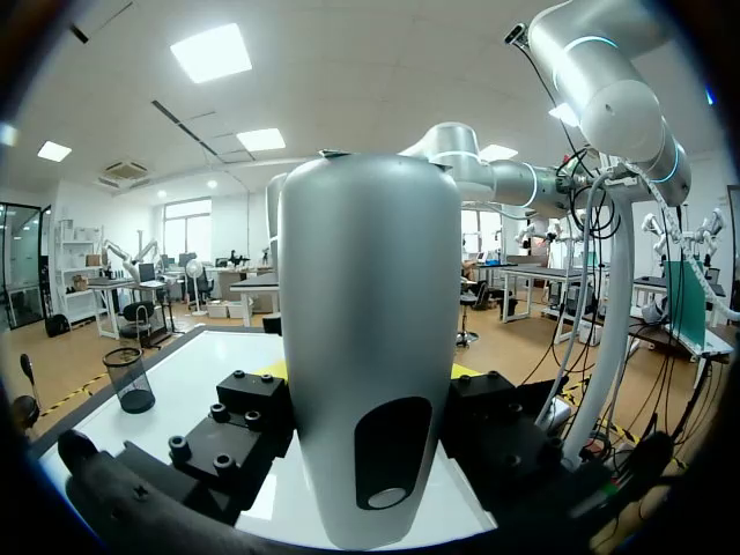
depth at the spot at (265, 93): 1.80 m
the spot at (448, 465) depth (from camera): 0.21 m
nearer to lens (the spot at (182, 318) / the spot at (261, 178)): The spot at (182, 318)
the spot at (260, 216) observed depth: 4.98 m
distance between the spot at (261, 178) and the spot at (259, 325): 2.91 m
